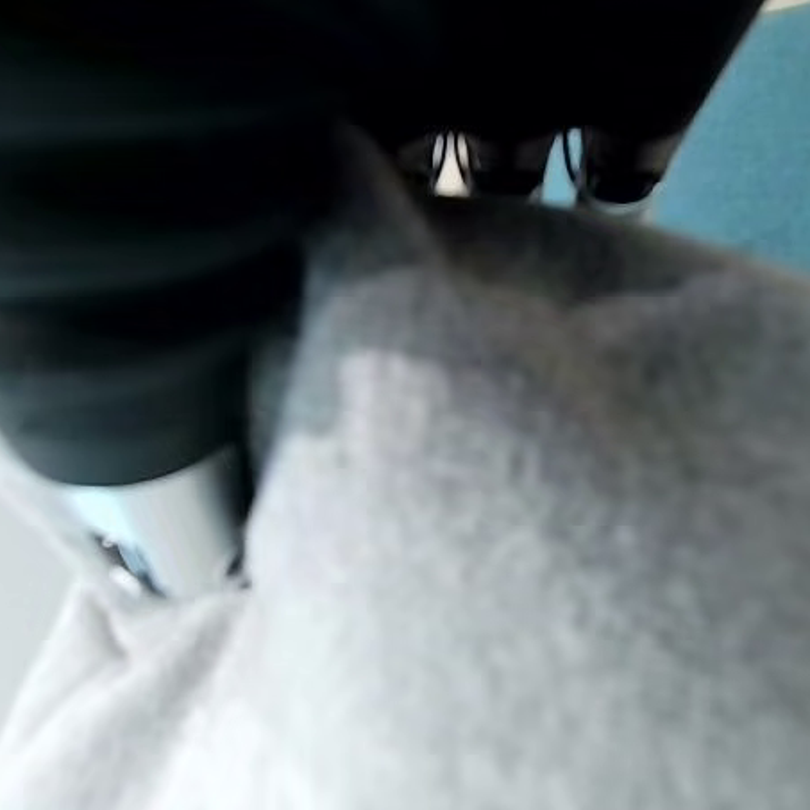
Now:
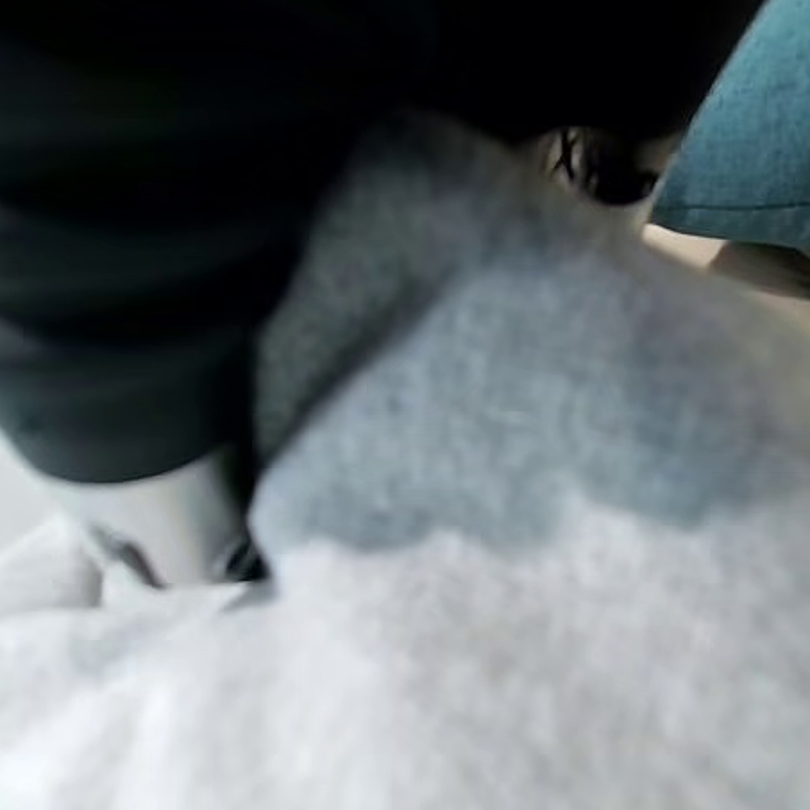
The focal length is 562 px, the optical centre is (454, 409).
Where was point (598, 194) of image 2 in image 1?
on the gripper
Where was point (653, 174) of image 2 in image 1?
on the gripper
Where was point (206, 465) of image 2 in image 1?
on the gripper
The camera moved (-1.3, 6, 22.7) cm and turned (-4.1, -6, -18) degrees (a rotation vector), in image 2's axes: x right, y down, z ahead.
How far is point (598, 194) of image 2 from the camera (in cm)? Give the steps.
Match in image 1: it moves with the camera, so can't triangulate
Depth: about 9.7 cm
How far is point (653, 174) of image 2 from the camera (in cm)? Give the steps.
Match in image 1: it moves with the camera, so can't triangulate
Depth: about 9.4 cm
